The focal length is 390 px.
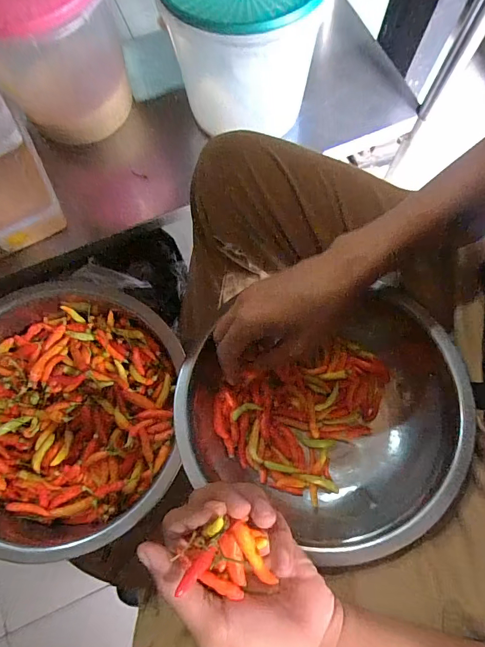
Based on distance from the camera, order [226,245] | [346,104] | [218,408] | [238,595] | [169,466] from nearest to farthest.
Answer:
[238,595]
[169,466]
[218,408]
[226,245]
[346,104]

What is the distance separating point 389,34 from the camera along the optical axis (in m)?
1.065

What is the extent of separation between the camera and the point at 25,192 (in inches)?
28.08

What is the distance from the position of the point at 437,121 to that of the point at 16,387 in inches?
57.58

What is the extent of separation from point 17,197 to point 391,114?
0.717 meters

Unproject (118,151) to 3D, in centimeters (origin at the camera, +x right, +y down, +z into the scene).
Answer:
(-24.1, -33.4, 79.2)

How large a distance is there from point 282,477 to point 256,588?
0.175 meters

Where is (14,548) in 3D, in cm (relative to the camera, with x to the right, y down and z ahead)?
(-21.8, 21.6, 37.5)

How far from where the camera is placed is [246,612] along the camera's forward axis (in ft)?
0.792

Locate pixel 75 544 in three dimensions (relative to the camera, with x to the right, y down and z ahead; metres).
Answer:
(-0.159, 0.213, 0.374)

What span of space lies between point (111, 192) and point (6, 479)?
585mm

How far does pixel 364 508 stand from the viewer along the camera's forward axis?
405mm

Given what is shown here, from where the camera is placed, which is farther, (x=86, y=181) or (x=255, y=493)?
(x=86, y=181)

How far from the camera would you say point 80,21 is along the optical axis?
1.867 ft

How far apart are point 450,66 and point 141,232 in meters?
0.632

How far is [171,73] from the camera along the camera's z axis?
2.643 ft

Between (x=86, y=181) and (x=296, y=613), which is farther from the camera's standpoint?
(x=86, y=181)

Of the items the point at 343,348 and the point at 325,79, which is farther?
the point at 325,79

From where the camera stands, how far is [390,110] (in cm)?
78.2

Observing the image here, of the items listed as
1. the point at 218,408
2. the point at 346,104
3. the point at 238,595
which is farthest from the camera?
the point at 346,104

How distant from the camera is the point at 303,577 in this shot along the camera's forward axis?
0.892 feet

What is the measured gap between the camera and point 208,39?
566 millimetres

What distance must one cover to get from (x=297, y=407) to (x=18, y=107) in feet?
2.272
